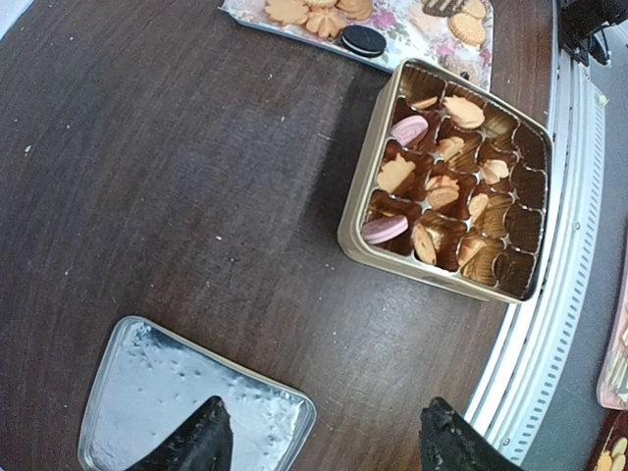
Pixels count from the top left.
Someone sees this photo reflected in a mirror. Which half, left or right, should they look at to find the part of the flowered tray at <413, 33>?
left
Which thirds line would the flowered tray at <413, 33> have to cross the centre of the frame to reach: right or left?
left
